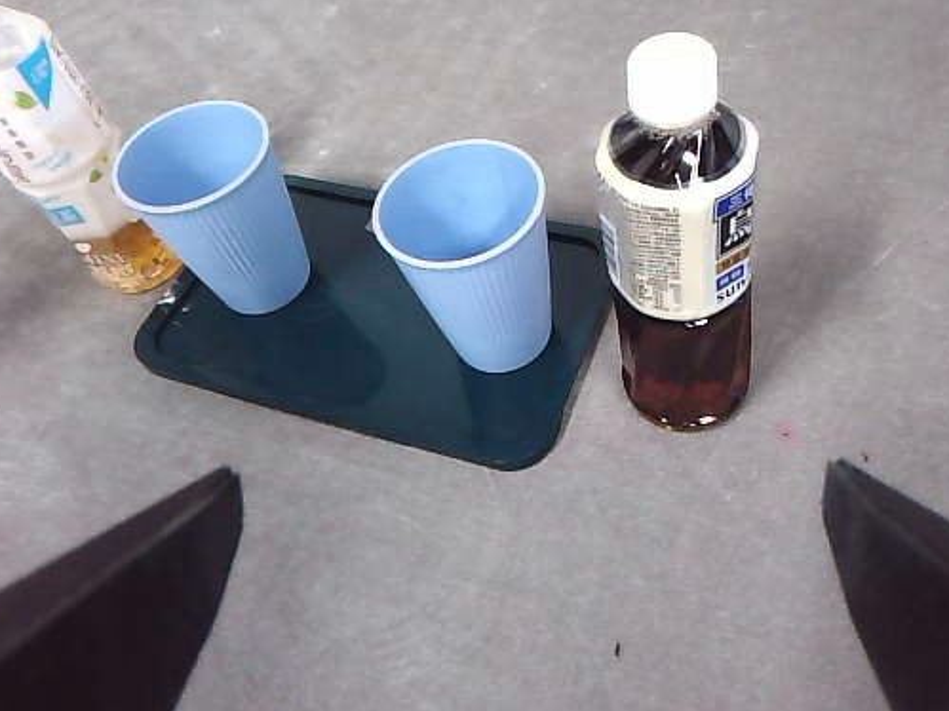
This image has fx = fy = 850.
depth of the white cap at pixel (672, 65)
28.9 centimeters or so.
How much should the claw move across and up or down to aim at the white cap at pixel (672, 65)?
Move 4.6 centimeters right and 3.7 centimeters up to align with the white cap at pixel (672, 65).
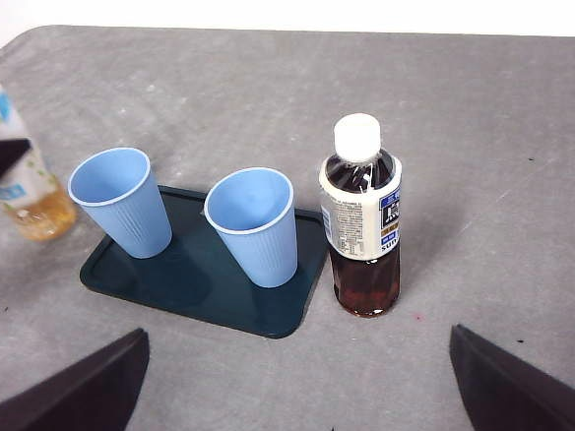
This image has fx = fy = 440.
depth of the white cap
29.2 centimeters or so.
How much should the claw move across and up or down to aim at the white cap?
Move 3.8 centimeters right and 3.1 centimeters up to align with the white cap.
